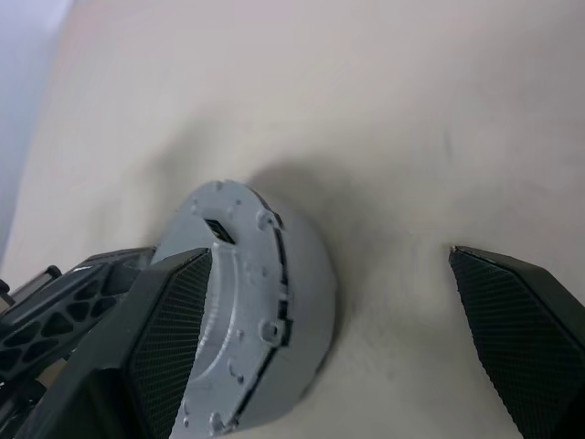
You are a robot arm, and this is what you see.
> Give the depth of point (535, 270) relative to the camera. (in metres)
about 0.07 metres
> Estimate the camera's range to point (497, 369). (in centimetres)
about 8 centimetres
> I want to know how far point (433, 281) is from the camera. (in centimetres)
about 11 centimetres
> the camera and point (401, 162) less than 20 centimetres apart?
yes
